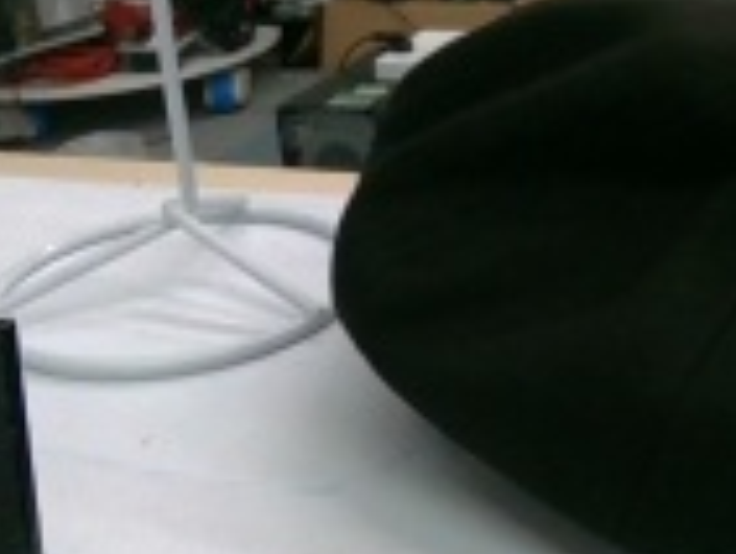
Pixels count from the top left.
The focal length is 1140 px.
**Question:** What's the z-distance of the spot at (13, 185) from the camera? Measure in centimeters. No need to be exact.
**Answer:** Around 53 cm

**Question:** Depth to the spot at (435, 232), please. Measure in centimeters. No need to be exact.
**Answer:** Around 27 cm

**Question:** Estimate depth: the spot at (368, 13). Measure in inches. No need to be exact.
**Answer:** Around 109 in

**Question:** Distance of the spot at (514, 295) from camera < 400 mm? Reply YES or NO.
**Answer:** YES

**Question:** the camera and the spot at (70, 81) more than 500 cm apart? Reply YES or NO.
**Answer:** NO

